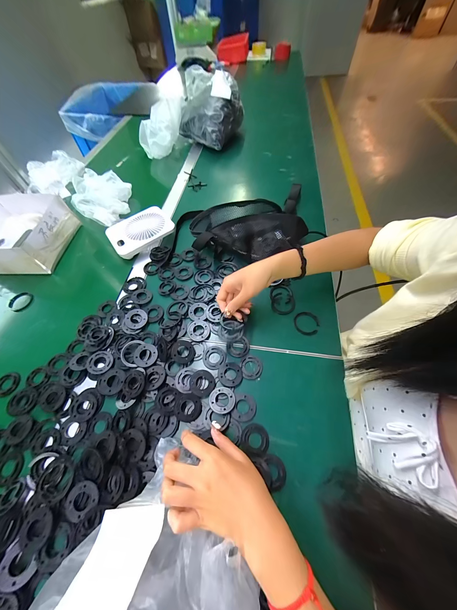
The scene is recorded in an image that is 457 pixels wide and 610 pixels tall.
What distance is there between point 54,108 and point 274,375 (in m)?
1.712

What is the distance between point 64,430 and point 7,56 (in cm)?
155.6

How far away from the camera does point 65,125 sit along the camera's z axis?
1214 mm

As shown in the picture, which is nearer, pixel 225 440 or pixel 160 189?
pixel 225 440

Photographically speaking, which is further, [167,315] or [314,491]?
[167,315]

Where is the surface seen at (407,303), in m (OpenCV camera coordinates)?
(0.236, -0.001, 0.284)

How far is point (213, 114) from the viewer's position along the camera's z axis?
0.806 metres

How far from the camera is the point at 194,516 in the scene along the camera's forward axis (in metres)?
0.235

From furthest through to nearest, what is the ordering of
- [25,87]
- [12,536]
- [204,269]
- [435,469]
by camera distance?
[25,87] > [204,269] > [12,536] > [435,469]

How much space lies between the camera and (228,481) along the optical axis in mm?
243

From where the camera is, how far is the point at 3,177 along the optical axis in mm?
646

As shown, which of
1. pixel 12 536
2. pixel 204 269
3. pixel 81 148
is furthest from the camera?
pixel 81 148

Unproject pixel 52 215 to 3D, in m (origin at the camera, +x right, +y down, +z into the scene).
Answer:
(-0.458, -0.234, 0.562)

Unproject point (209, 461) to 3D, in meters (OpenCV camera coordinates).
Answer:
(-0.023, 0.185, 0.255)

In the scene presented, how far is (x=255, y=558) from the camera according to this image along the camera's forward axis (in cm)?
21.2

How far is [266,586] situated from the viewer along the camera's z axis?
0.206 meters

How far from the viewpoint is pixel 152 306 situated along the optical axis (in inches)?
18.94

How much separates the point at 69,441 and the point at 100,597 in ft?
0.723

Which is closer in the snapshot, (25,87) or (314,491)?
(314,491)

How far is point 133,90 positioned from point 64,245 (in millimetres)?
1578

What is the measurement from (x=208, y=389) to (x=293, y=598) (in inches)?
9.36

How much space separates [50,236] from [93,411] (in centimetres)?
45.5

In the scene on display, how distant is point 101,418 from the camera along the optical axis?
1.206 feet
